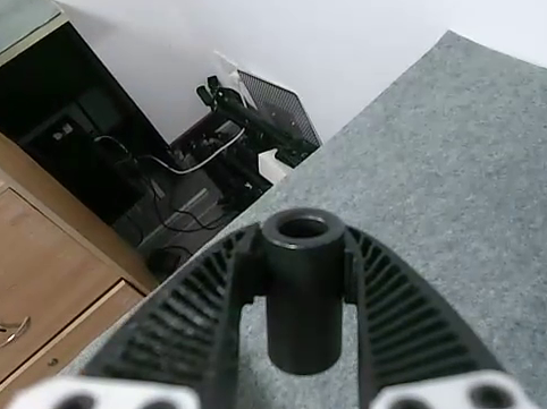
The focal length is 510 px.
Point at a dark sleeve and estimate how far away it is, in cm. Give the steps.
Pixel: (304, 306)
Endpoints: (305, 207), (305, 374)
Size in pixels = 374 - 207 = 167 px
Physical size ≈ 4.3 cm
Distance = focal length · physical size / size in pixels = 510 · 4.3 / 167 = 13.1 cm
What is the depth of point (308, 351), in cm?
13.0
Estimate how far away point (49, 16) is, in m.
1.142
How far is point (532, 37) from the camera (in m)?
0.513
